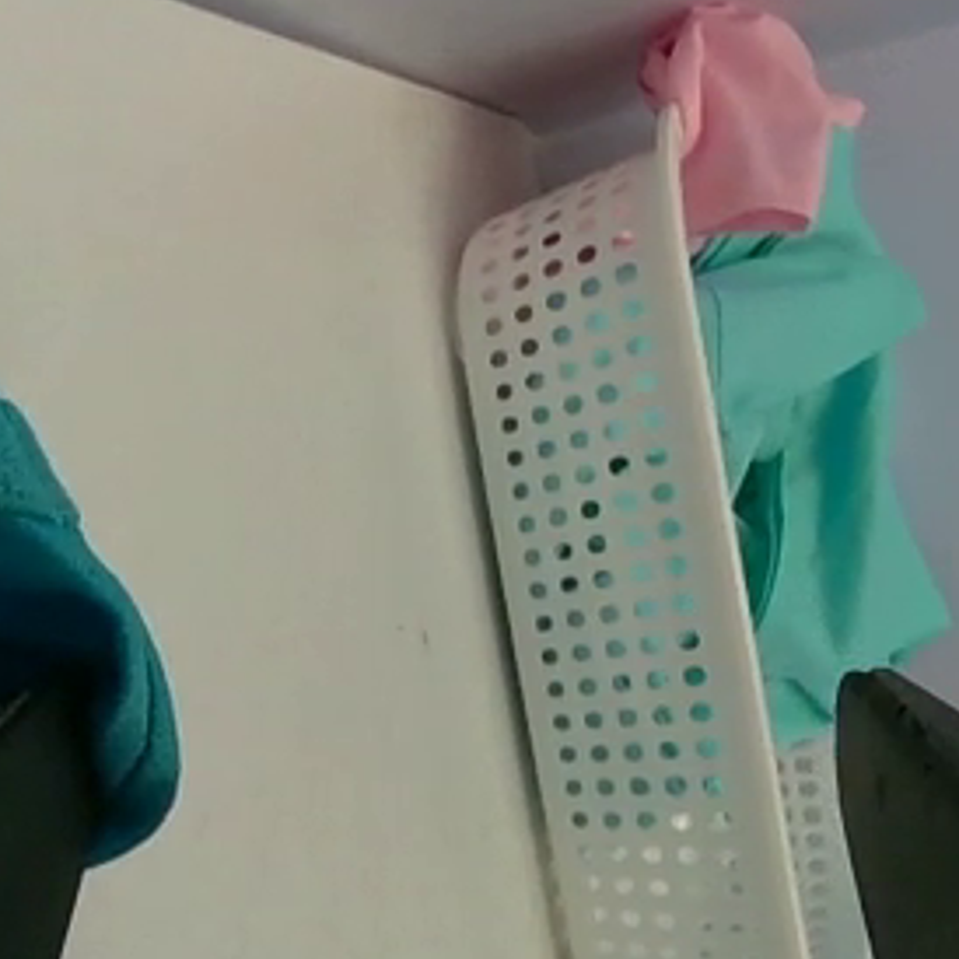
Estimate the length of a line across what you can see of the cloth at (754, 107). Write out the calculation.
Real size ≈ 8.0 cm
Edge pixels: (722, 6), (794, 229)
Size in the image = √((794 - 722)² + (229 - 6)²) = 234 px
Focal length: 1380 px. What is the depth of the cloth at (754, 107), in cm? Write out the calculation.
Depth = focal length × real size / size in the image = 1380 × 8.0 / 234 = 47.2 cm
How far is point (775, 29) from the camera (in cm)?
46.6
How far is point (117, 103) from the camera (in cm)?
28.5
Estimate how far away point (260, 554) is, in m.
0.314
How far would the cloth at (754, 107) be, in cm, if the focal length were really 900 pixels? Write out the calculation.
Depth = focal length × real size / size in the image = 900 × 8.0 / 234 = 30.8 cm
